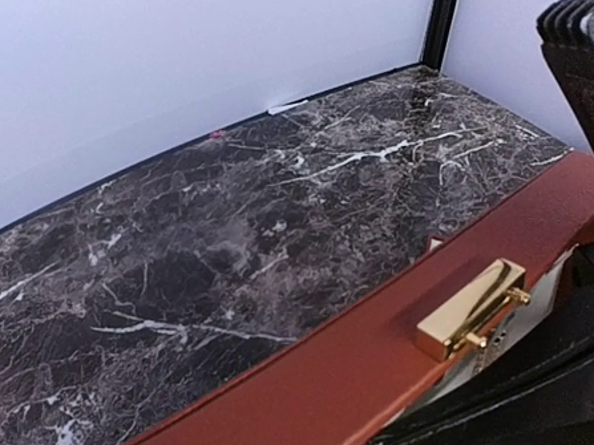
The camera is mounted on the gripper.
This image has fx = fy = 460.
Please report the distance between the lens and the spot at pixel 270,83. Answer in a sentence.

In camera coordinates, the spot at pixel 270,83 has a depth of 593 millimeters.

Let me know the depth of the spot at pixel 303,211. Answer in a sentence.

The scene depth at the spot at pixel 303,211 is 447 millimeters.

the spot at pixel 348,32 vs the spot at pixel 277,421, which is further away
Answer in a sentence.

Comparing the spot at pixel 277,421 and the spot at pixel 348,32, the more distant object is the spot at pixel 348,32.

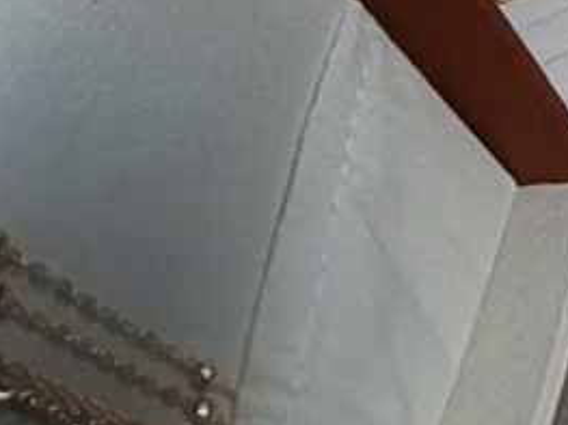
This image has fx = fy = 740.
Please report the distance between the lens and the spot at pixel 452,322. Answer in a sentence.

In camera coordinates, the spot at pixel 452,322 has a depth of 123 millimeters.

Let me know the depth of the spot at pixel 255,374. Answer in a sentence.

The scene depth at the spot at pixel 255,374 is 91 millimeters.

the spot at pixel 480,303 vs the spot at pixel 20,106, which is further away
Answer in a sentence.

Comparing the spot at pixel 20,106 and the spot at pixel 480,303, the more distant object is the spot at pixel 480,303.

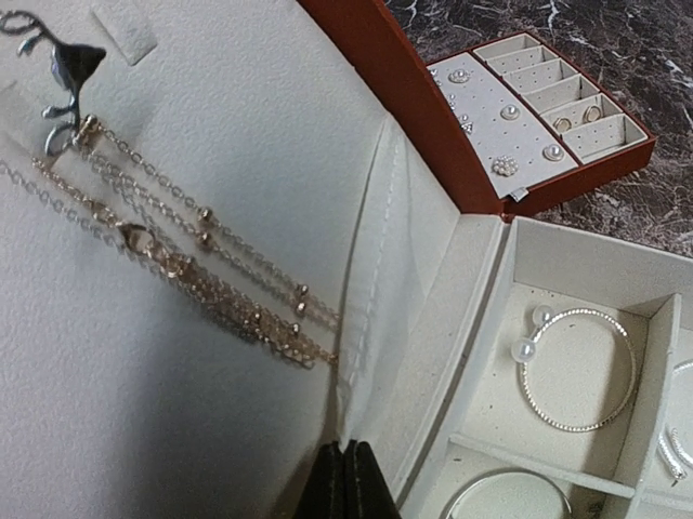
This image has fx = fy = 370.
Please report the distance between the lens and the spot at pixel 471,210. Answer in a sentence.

In camera coordinates, the spot at pixel 471,210 has a depth of 143 millimeters.

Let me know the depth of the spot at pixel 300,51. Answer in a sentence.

The scene depth at the spot at pixel 300,51 is 87 millimeters.

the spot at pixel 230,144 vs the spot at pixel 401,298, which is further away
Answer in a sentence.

Comparing the spot at pixel 401,298 and the spot at pixel 230,144, the more distant object is the spot at pixel 401,298.

